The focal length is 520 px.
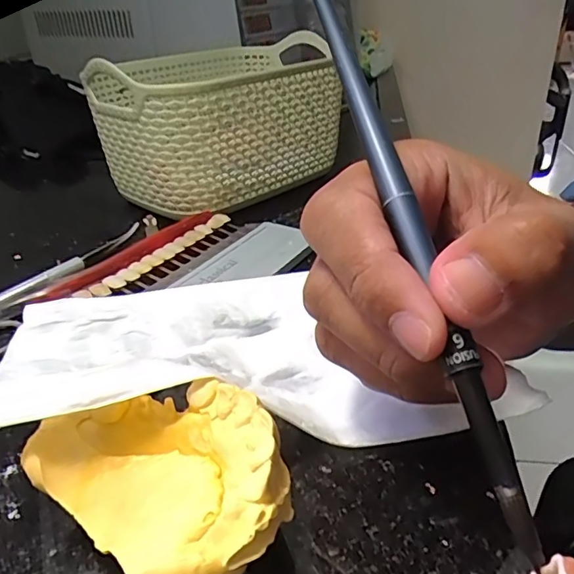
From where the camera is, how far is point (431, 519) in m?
0.144

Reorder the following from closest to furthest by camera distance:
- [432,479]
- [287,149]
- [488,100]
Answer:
[432,479], [287,149], [488,100]

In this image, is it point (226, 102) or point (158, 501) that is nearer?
point (158, 501)

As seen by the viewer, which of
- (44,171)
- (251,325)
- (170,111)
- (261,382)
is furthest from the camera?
(44,171)

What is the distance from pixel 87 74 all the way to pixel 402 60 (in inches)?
29.57

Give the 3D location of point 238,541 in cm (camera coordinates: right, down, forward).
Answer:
(-1.0, 5.4, 11.1)

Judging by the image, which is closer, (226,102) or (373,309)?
(373,309)

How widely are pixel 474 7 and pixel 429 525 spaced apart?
3.418 ft

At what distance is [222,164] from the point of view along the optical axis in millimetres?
304

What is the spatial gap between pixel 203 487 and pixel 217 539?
0.022m

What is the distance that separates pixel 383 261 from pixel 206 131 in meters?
0.202

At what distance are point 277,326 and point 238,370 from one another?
41mm

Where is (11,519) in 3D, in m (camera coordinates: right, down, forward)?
(-0.080, 0.067, 0.150)

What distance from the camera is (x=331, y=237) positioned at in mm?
126

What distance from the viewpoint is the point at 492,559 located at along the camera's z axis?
133 mm

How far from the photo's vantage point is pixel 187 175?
0.300 m

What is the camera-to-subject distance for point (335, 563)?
0.135 metres

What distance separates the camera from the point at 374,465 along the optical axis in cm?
16.1

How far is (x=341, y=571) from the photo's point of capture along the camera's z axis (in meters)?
0.133

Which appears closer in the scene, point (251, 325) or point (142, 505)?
point (142, 505)

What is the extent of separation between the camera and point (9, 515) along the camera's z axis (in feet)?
0.494

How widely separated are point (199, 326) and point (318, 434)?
0.077 metres

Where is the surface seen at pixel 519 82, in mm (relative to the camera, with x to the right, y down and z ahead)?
(476, -420, 1063)
